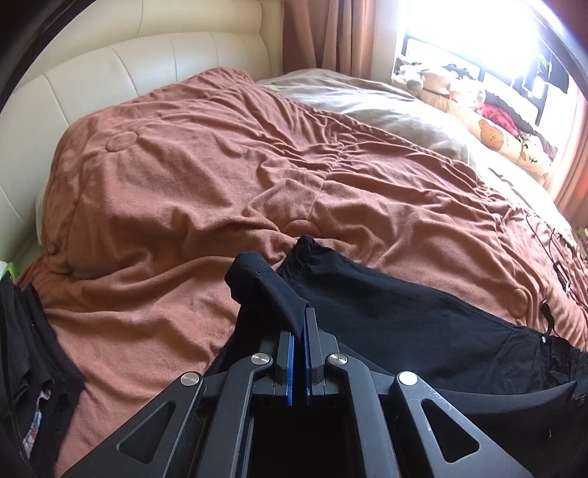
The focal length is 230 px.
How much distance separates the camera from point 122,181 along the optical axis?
0.699ft

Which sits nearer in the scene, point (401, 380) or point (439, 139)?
point (401, 380)

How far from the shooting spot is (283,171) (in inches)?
13.70

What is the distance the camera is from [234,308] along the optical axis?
0.233 metres

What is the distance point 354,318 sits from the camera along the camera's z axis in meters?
0.228

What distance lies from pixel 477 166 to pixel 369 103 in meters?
0.406

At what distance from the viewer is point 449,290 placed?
9.94 inches

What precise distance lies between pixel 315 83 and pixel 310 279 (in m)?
0.763

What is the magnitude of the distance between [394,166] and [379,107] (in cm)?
28.2

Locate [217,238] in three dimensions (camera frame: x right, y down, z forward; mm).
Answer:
(-93, -19, 259)

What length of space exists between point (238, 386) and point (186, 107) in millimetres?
458

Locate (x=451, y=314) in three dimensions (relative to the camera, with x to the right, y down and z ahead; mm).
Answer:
(198, 76, 231)

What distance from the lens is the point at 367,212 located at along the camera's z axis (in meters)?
0.303

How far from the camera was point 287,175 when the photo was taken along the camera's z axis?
1.140 ft

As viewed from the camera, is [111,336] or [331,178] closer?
[111,336]

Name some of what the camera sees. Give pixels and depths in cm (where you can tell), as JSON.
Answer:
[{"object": "cream padded headboard", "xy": [121, 70]}, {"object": "rust-brown blanket", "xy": [205, 176], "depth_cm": 27.1}]

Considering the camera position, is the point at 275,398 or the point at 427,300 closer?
the point at 275,398

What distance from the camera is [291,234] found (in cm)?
30.4
